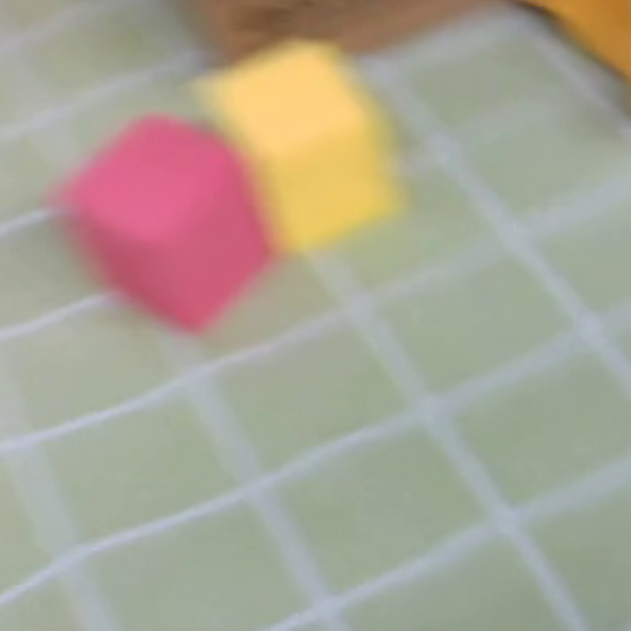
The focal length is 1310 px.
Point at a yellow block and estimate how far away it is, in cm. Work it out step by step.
Pixel: (299, 116)
Edge pixels: (261, 52), (358, 228)
Apparent size = √((358 - 261)² + (228 - 52)²) = 201 px
Real size ≈ 5.5 cm
Distance from the camera = focal length · real size / apparent size = 1310 · 5.5 / 201 = 35.8 cm
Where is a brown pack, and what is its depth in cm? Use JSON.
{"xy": [251, 3], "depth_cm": 39.9}
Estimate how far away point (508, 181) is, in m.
0.399
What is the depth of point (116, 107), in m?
0.433
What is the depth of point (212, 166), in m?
0.355
